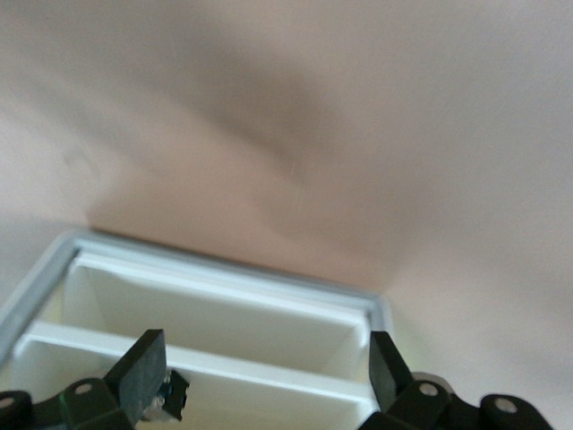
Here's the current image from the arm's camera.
**The spot at <240, 133> or the spot at <419, 365>, which one's closer?**
The spot at <240, 133>

**quick q: the spot at <119, 297> under 50 centimeters from the cam?**
Yes

**Compute the depth of the spot at <217, 201> in camera coordinates.**
About 25.5 centimeters

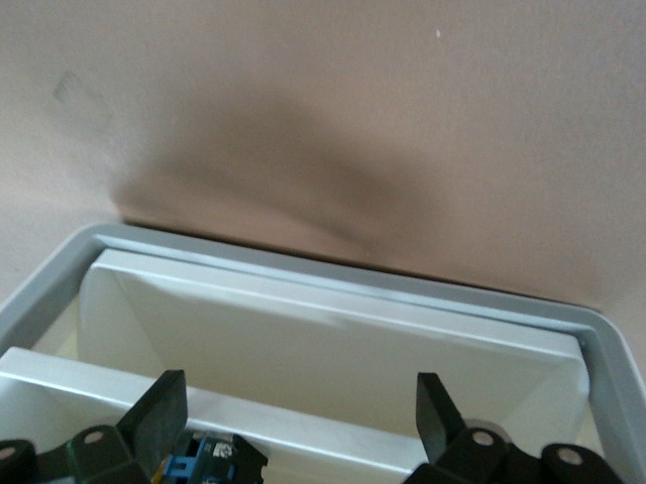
**The spot at <120, 204> or the spot at <454, 202>, which one's closer?**
The spot at <454, 202>

**quick q: the white drawer @ <333, 343> under 10 centimeters from the cam?**
No

**Compute the depth of the spot at <333, 148> in camera coordinates.**
About 16.1 centimeters

